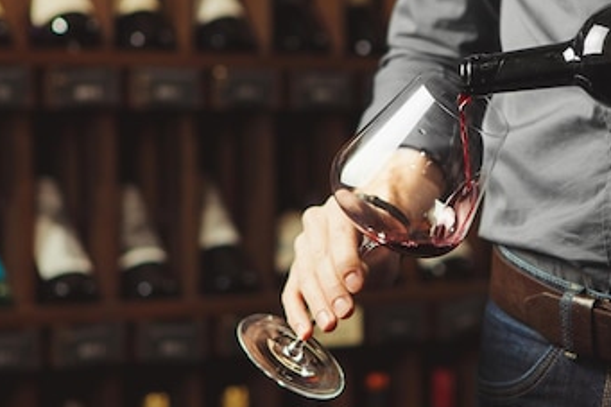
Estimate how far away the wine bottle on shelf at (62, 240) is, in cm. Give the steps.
Endpoints: (47, 176), (70, 301)
Actual size ≈ 21.8 cm
Size in pixels = √((70 − 47)² + (301 − 176)²) = 127 px
Focal length ≈ 1240 px
Depth = focal length × actual size / size in pixels = 1240 × 21.8 / 127 = 212.9 cm
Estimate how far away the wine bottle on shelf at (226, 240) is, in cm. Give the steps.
Endpoints: (214, 183), (222, 293)
Actual size ≈ 20.4 cm
Size in pixels = √((222 − 214)² + (293 − 183)²) = 110 px
Depth = focal length × actual size / size in pixels = 1240 × 20.4 / 110 = 230.0 cm
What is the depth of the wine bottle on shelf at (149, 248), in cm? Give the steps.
Endpoints: (124, 185), (158, 297)
Actual size ≈ 20.7 cm
Size in pixels = √((158 − 124)² + (297 − 185)²) = 117 px
Depth = focal length × actual size / size in pixels = 1240 × 20.7 / 117 = 219.4 cm
